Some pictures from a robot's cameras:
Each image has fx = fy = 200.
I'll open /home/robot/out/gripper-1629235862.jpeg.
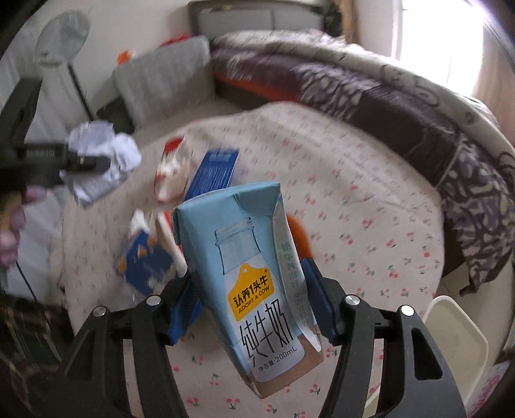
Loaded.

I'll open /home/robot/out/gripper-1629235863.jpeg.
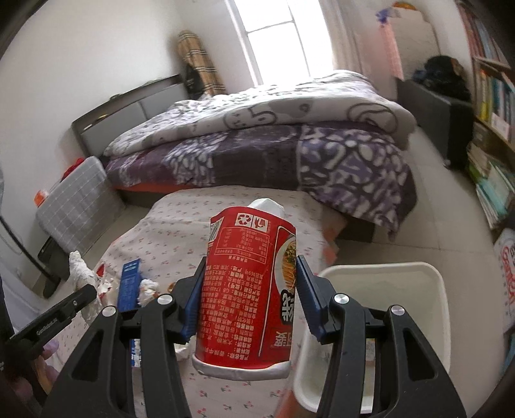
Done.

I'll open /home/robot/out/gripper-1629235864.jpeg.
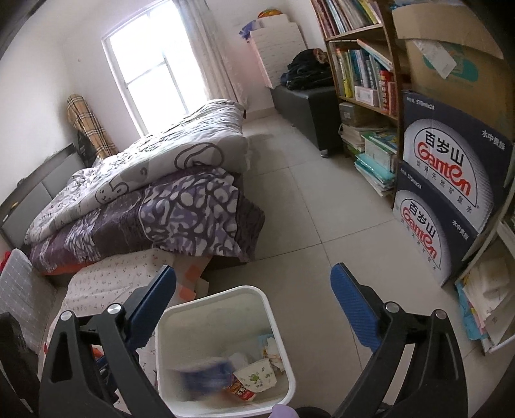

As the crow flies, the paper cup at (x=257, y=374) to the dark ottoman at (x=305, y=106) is 113.6 cm.
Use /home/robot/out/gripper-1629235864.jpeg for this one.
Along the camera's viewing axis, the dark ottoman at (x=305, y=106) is 92.7 cm out.
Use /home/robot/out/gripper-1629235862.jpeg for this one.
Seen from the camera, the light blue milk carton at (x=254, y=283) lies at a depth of 8.7 cm.
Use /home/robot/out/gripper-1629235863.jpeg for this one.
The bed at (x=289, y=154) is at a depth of 46.6 cm.
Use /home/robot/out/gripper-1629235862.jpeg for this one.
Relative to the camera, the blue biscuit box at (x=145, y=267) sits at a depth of 17.5 cm.
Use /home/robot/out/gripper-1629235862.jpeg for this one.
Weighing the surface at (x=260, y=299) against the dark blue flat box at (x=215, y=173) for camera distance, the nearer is the surface at (x=260, y=299).
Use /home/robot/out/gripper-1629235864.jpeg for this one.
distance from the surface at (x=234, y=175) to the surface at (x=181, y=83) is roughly 220.5 cm
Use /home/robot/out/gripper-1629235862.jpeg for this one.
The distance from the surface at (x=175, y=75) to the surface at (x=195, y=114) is 32.4 cm.
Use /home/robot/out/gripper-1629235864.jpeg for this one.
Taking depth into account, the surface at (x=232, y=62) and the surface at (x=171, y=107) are 99.2 cm apart.
